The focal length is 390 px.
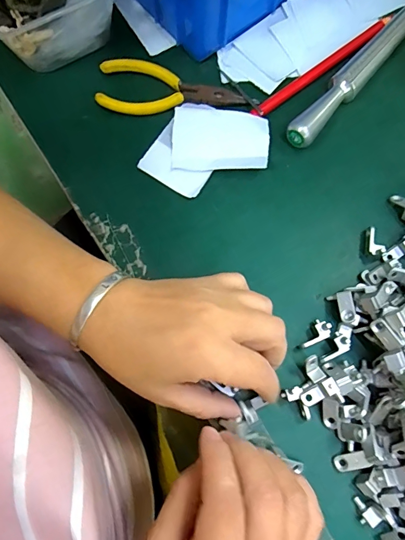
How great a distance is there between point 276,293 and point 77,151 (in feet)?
0.630

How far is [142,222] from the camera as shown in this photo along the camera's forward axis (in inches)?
11.50

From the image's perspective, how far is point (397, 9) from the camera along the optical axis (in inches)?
13.25

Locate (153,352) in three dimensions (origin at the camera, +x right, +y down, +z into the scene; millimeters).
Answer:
(-27, 45, 209)

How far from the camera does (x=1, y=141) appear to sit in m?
1.180

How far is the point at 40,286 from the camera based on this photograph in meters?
0.223

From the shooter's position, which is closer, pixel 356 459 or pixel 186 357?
pixel 186 357

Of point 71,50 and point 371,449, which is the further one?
point 71,50

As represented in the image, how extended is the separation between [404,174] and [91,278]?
0.250 metres

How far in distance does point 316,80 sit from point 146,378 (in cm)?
27.1

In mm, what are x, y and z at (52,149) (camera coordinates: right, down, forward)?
(-120, -97, 311)

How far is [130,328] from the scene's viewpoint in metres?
0.214

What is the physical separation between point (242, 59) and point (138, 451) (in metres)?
0.348

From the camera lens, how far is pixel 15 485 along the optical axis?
0.608 feet

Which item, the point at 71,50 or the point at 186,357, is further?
the point at 71,50

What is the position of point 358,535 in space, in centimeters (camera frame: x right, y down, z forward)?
(9.8, 16.7, 24.3)

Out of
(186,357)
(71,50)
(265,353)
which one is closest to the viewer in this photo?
(186,357)

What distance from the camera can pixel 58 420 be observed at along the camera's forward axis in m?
0.210

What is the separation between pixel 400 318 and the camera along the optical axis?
241 mm

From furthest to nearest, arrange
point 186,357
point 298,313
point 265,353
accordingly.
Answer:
point 298,313
point 265,353
point 186,357

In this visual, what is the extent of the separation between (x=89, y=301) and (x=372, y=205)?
8.70 inches

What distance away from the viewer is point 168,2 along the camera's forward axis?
307 mm

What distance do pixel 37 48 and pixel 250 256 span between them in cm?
22.9
